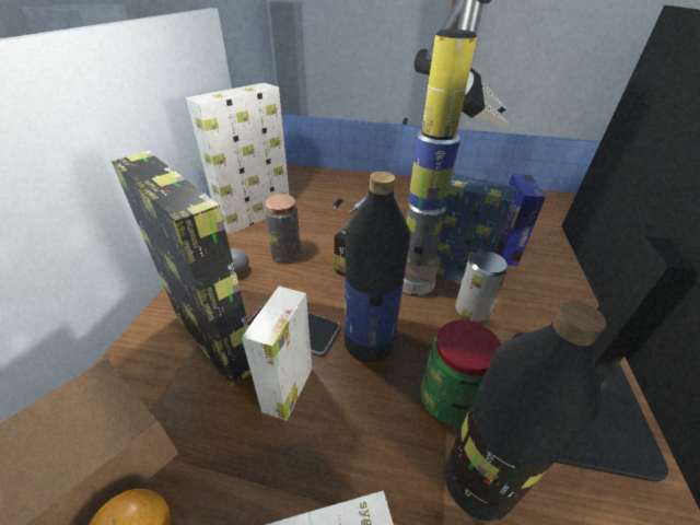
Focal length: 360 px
Can you estimate how far the box at (241, 150) is from pixel (655, 202)?
approx. 73 centimetres
Range to the can at (481, 286)?
approx. 61 centimetres
distance camera the box at (241, 150)
approx. 79 centimetres
What is the Euclidean distance between pixel (384, 357) and the can at (481, 286)?
approx. 21 centimetres
Quick one: depth of pixel (454, 206)?
approx. 66 centimetres
What's the camera-distance offset of pixel (272, 223) beyond pixel (384, 357)?
approx. 13 centimetres
Which is closer: pixel (403, 189), pixel (82, 388)?
pixel (82, 388)
